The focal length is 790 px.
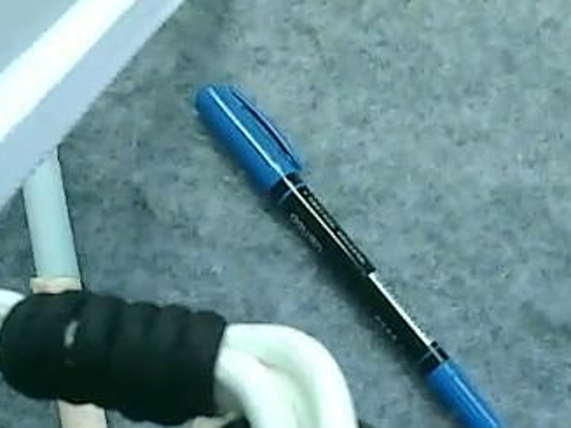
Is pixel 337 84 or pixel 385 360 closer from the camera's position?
pixel 385 360

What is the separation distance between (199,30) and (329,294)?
10.2 cm

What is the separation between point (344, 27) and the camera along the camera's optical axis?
0.28 meters

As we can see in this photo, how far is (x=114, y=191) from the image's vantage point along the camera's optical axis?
0.845 ft

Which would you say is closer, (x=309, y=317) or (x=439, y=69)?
(x=309, y=317)

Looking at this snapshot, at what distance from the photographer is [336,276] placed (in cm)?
24.6

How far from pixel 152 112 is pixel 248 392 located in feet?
0.54

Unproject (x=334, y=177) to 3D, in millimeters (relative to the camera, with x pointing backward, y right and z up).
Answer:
(-257, 16, 12)

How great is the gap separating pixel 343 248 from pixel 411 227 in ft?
0.09

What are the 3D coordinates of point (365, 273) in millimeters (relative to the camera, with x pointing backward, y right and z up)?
(-237, 24, -18)

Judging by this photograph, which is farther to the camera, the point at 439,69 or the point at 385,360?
the point at 439,69

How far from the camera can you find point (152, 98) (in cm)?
26.8

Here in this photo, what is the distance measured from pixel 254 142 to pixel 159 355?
139mm

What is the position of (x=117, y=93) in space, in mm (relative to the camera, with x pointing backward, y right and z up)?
(-269, -54, 39)

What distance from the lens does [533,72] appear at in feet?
0.88

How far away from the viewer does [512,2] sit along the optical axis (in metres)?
0.28

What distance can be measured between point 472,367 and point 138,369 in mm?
142

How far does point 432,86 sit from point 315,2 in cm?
5.1

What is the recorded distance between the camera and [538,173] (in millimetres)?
256

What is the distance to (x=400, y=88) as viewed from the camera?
26.8cm

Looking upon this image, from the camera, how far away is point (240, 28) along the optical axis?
277 mm
